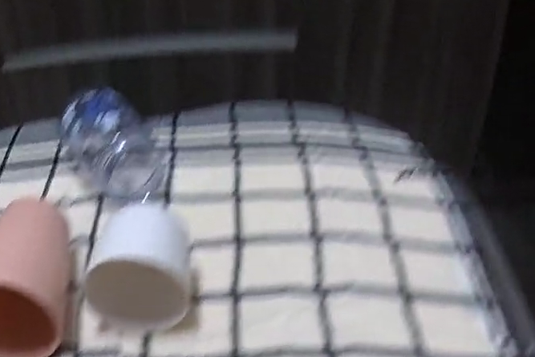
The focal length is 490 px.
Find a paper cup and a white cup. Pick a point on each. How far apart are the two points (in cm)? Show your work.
Paper cup: at (8, 307), depth ≈ 30.6 cm
White cup: at (137, 274), depth ≈ 28.4 cm
Offset across the image ≈ 9.9 cm
Depth offset = 30.6 - 28.4 = 2.2 cm
Distance = √(offset across the image² + depth offset²) = √(9.9² + 2.2²) = 10.1 cm
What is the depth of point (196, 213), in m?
0.401
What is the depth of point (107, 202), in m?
0.417
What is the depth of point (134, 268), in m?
0.281
